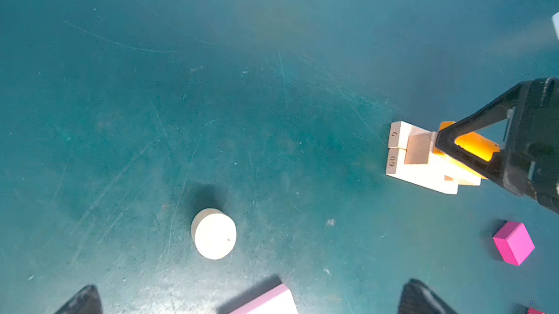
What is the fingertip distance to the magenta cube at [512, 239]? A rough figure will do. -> 36 centimetres
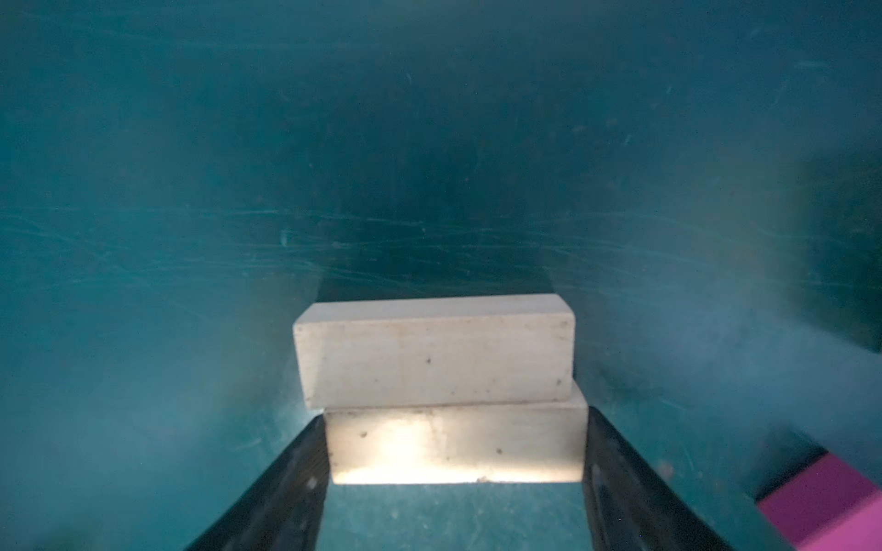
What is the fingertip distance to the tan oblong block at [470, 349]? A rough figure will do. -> 3 centimetres
